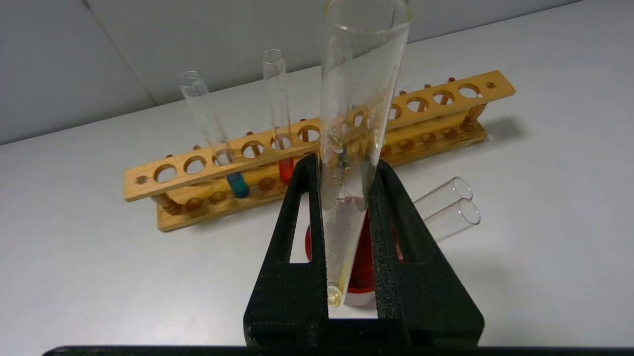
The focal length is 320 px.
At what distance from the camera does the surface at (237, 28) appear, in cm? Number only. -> 43.9
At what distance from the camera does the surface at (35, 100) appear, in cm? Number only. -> 44.6
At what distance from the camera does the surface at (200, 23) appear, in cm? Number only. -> 42.2
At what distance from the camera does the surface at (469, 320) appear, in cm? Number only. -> 6.6
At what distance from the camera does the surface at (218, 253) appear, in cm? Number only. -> 36.1
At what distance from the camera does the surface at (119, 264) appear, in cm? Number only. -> 36.3
